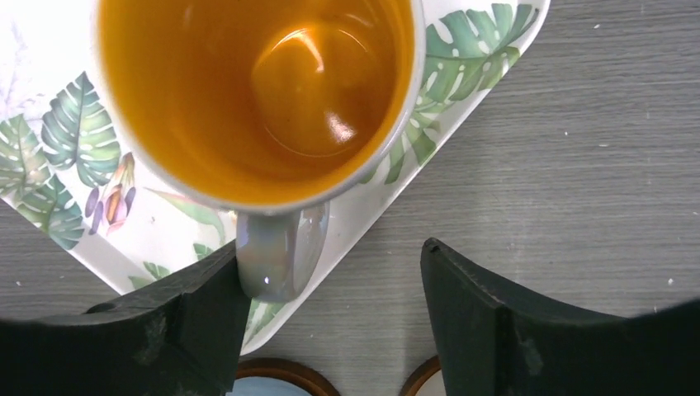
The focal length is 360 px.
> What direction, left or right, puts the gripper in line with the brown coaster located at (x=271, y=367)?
left
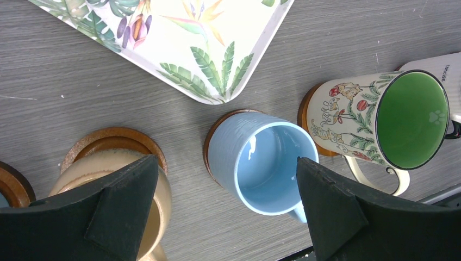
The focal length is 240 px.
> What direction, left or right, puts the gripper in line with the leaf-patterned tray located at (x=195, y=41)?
left
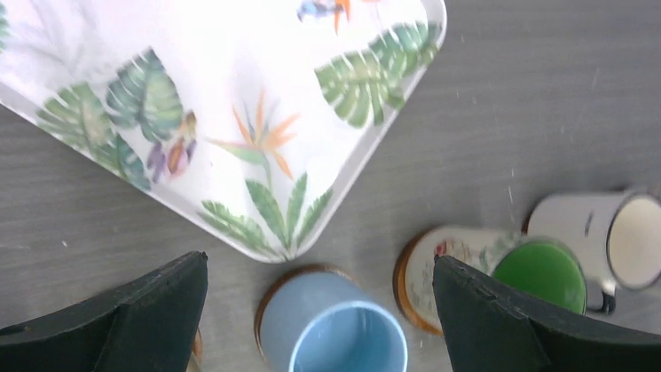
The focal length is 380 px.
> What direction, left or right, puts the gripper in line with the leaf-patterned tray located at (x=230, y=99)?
left
